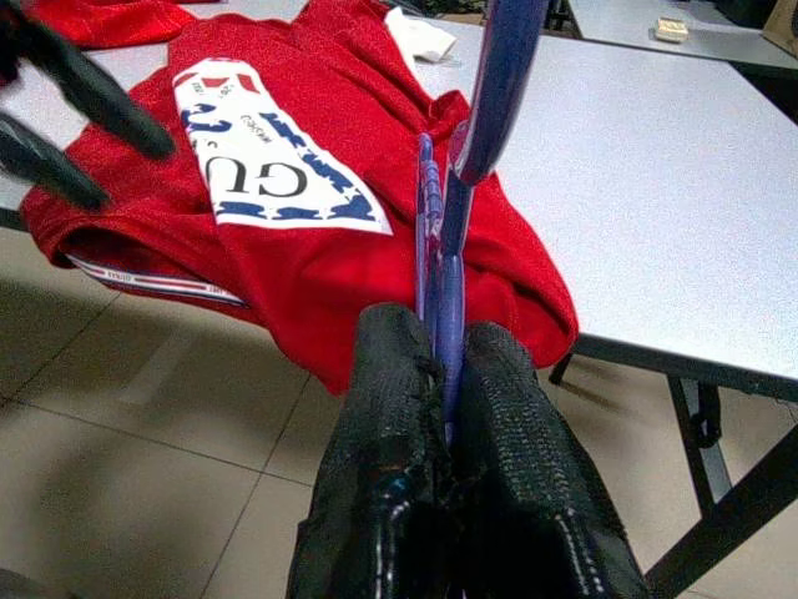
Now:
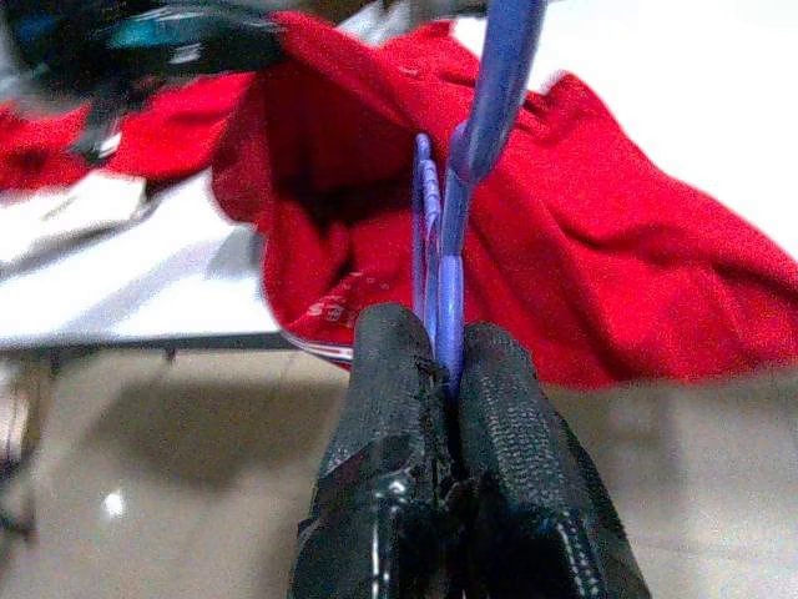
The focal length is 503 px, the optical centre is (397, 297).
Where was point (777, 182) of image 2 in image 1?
[594, 250]
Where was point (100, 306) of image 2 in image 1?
out of view
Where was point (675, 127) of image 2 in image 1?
[543, 183]
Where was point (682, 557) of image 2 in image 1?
hidden
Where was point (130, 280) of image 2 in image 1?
out of view
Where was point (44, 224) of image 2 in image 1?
out of view
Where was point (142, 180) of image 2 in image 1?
hidden
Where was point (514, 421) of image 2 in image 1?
on the gripper
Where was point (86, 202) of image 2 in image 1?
out of view
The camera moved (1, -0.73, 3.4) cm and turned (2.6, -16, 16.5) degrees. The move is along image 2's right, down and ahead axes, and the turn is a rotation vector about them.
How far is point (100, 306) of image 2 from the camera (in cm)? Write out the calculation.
Same point in image 1: out of view, so can't triangulate
Depth ≈ 37.8 cm
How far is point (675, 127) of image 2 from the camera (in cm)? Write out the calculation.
Same point in image 1: (543, 183)
Lens distortion: small
Without the rotation = (543, 183) rotated by (-2.6, 16, -16.5) degrees = (666, 132)
Disparity in x = 666 - 675 = -9 px, too small to triangulate
Depth ≈ 33.4 cm
